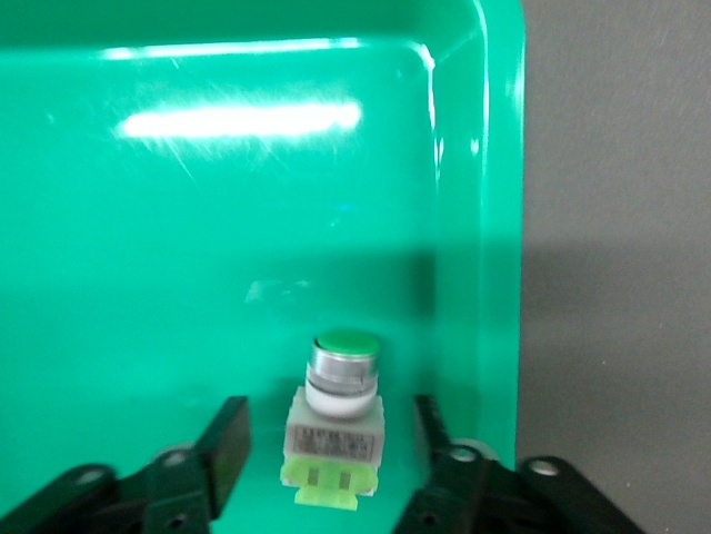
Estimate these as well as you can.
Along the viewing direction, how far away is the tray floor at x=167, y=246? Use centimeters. 17.5 cm
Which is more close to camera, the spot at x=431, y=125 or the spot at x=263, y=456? the spot at x=431, y=125
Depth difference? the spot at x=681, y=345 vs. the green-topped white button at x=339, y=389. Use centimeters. 2.4 cm
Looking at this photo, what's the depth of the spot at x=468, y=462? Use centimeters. 11.0 cm
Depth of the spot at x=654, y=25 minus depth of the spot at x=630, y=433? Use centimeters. -3.0 cm
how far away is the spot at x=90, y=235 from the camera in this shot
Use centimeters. 17.4 cm
